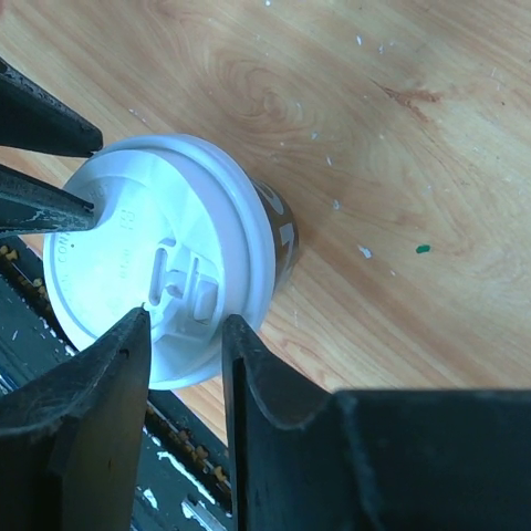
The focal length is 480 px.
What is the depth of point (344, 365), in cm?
23.8
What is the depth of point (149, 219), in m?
0.151
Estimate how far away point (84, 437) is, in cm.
7.5
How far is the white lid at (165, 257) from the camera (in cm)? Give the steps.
Real span ≈ 6.4 cm
Edges: (97, 221), (266, 311)
Span in the image = √((266 - 97)² + (311 - 221)²) = 191 px
Distance from the camera = focal length × real span / span in the image = 480 × 6.4 / 191 = 16.1 cm
